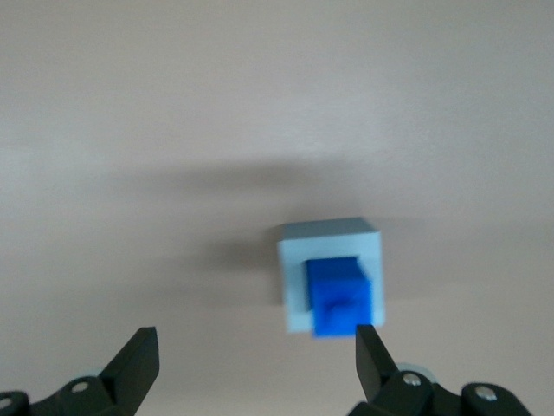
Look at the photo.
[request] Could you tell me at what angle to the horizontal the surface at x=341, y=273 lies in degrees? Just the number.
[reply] 86
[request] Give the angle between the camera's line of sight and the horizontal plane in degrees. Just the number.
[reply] 81
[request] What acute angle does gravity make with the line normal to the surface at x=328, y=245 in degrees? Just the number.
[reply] 4
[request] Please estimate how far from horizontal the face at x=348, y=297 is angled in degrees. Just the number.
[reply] 5
